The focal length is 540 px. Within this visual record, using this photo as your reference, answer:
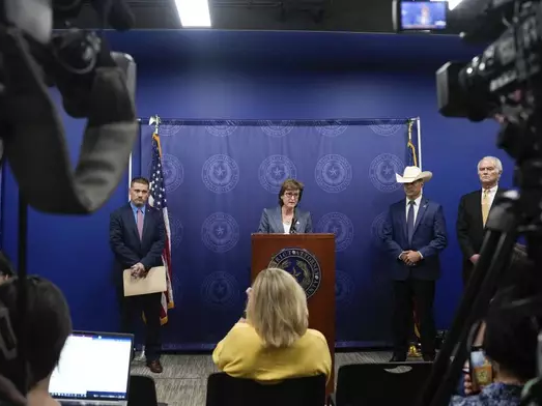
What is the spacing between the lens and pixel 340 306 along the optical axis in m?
5.06

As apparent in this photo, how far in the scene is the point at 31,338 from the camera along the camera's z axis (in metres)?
0.59

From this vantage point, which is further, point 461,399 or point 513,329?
point 461,399

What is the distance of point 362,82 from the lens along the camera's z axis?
5491mm

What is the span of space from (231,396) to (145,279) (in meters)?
2.68

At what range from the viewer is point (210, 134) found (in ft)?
16.7

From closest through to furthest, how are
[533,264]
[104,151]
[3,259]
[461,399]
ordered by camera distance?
[104,151], [533,264], [461,399], [3,259]

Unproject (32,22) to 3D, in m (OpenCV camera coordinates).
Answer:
(-0.23, -0.18, 0.52)

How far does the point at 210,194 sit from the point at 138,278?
1.10m

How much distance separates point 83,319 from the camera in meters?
5.19

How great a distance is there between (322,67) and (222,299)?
8.27 ft

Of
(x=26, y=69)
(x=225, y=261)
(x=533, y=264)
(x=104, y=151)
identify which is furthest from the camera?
(x=225, y=261)

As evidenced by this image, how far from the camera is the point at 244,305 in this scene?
5050 millimetres

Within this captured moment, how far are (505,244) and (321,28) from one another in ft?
14.0

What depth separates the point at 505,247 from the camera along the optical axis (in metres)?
0.73

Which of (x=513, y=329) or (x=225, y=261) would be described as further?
(x=225, y=261)

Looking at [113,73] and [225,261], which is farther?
[225,261]

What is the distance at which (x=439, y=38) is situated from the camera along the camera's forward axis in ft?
15.9

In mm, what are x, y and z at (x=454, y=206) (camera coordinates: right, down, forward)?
(1851, 37, 5431)

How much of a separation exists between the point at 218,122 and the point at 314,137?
93cm

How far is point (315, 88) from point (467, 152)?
167 cm

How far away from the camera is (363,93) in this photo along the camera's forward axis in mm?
5491

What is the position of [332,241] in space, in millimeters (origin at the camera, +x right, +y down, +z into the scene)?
(416, 265, 3663)
